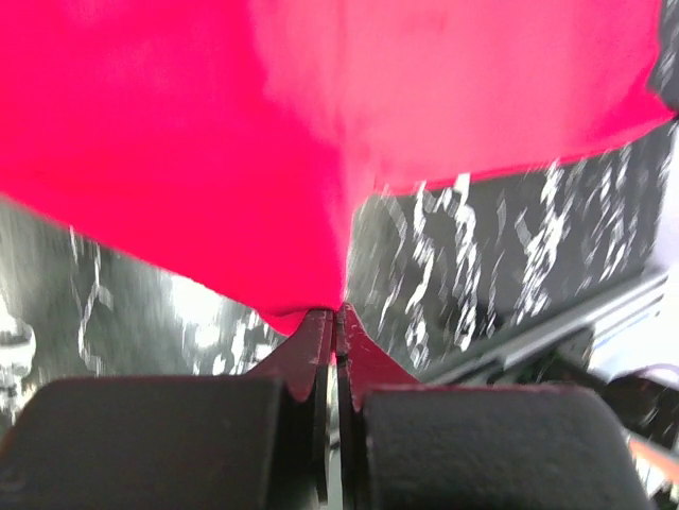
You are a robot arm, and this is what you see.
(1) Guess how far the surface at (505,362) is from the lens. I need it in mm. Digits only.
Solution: 463
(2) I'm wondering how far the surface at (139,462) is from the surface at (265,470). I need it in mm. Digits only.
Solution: 9
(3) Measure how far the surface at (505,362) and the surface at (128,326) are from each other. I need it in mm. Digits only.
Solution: 388
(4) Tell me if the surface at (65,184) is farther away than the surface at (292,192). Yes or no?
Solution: No.
